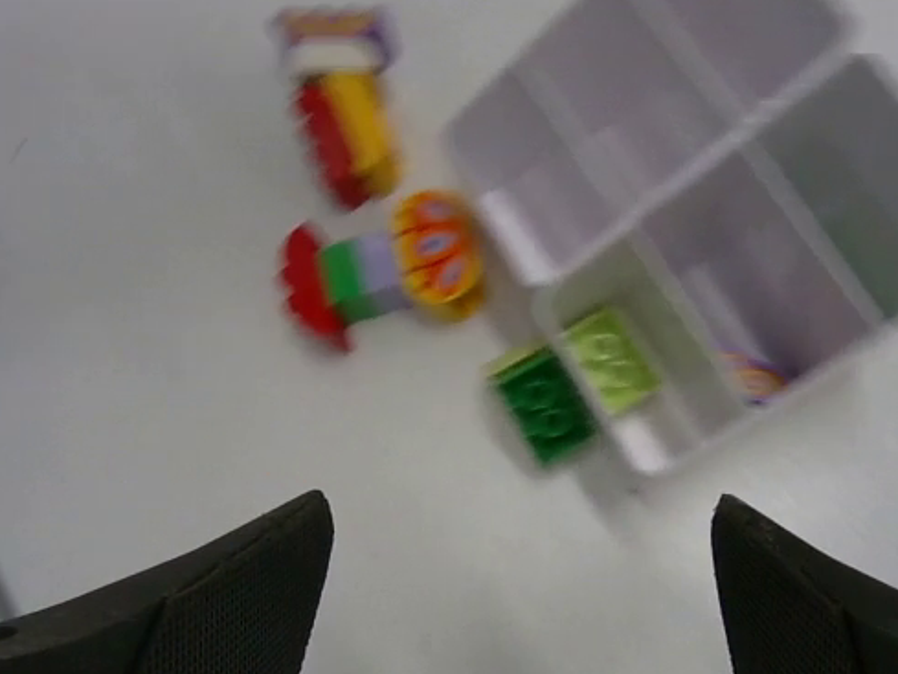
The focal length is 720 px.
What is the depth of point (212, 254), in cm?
40.4
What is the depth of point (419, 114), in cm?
41.6
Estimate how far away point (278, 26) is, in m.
0.397
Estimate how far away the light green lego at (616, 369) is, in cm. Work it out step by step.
Physical size ~ 5.1 cm
Edge pixels: (583, 319), (638, 403)
Size in the image = sqrt((638 - 583)**2 + (403 - 319)**2) = 100 px
Depth = focal length * physical size / size in the image = 720 * 5.1 / 100 = 36.7 cm
